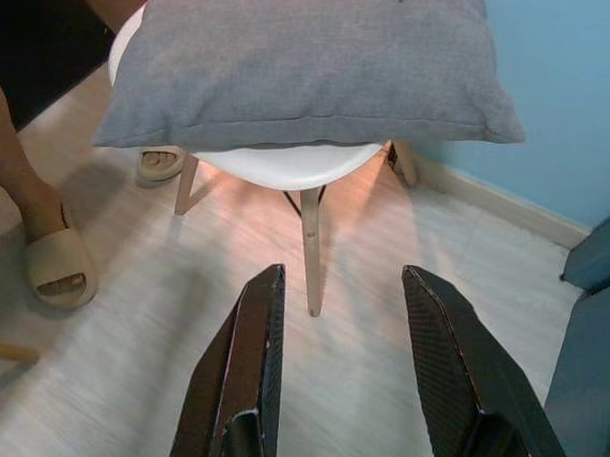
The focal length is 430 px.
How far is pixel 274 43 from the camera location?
37.2 centimetres

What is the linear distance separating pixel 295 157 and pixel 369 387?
0.45 m

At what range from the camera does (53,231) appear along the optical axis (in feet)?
2.70

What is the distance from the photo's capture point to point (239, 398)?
2.71 inches

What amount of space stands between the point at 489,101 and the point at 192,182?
0.59 meters

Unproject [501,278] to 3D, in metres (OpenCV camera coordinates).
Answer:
(0.369, 0.094, 0.808)

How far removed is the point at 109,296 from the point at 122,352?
4.47 inches

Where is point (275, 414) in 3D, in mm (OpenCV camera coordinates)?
(-5, 34, 80)

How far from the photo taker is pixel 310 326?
30.18 inches

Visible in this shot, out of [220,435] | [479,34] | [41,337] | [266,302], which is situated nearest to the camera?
[220,435]

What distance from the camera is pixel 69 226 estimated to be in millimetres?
841

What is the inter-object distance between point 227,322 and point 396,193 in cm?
82.3

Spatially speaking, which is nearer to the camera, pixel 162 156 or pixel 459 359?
pixel 459 359

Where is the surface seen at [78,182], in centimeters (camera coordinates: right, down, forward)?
(-48.2, -9.9, 92.3)

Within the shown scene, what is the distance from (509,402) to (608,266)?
0.79 m

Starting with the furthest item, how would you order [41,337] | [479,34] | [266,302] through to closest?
1. [41,337]
2. [479,34]
3. [266,302]

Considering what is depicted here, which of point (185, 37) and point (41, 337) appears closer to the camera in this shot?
point (185, 37)

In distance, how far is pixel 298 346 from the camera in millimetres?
751

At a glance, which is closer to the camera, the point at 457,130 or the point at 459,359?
the point at 459,359

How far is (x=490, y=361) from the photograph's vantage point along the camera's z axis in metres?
0.07

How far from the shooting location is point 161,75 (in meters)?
0.39

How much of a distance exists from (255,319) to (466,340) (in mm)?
39

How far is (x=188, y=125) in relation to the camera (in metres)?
0.41
